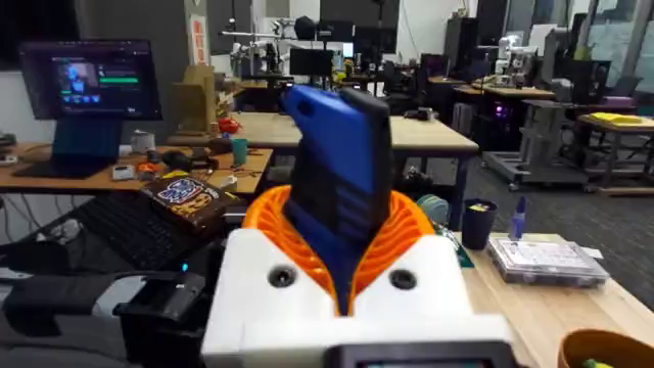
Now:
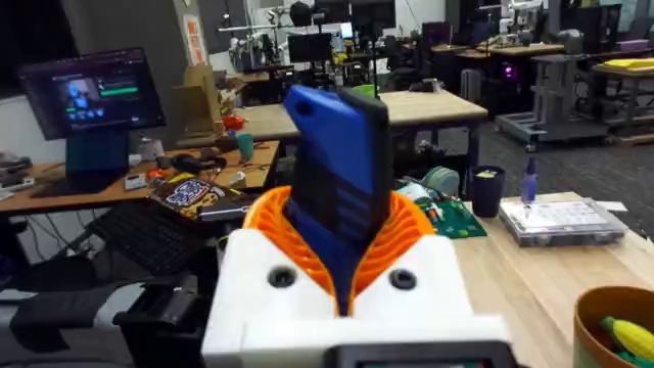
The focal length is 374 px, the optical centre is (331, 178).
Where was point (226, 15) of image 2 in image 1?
[231, 20]
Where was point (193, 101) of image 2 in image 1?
[192, 100]
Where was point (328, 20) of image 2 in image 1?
[331, 38]
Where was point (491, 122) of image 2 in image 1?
[478, 157]
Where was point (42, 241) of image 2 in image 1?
[13, 222]
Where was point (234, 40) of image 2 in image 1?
[237, 45]
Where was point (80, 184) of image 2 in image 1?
[65, 168]
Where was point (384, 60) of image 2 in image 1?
[381, 84]
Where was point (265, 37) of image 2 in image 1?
[269, 46]
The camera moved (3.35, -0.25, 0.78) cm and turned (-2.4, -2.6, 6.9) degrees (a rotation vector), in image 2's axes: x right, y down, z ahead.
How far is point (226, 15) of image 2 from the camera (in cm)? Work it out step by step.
Same point in image 1: (231, 20)
Lens distortion: small
Without the rotation = (231, 20) rotated by (2.4, 2.6, -6.9) degrees = (228, 16)
Parallax in x = 228 - 226 = 2 px, too small to triangulate
Depth ≈ 525.1 cm
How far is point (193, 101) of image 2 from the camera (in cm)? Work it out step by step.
Same point in image 1: (192, 100)
Lens distortion: small
Without the rotation = (192, 100) rotated by (2.4, 2.6, -6.9) degrees = (201, 101)
Parallax in x = 201 - 193 = 8 px, too small to triangulate
Depth ≈ 213.9 cm
